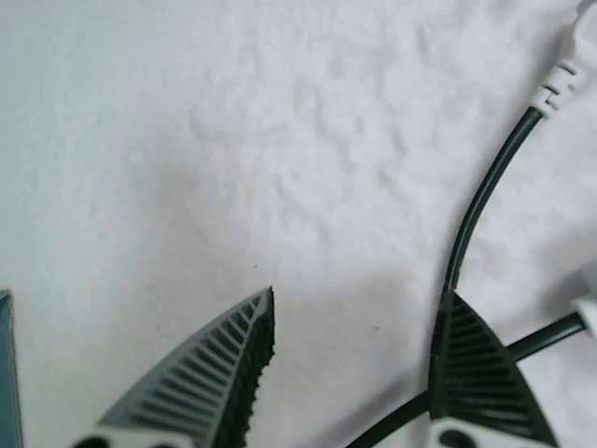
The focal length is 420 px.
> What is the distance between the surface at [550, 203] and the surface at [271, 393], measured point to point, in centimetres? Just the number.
11.1
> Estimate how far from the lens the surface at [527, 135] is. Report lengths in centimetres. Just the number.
13.3
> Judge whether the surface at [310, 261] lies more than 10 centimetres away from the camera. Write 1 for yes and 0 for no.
1
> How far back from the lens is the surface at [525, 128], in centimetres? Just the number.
13.1
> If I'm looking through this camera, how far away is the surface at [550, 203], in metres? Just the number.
0.131
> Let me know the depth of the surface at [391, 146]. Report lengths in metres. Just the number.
0.150
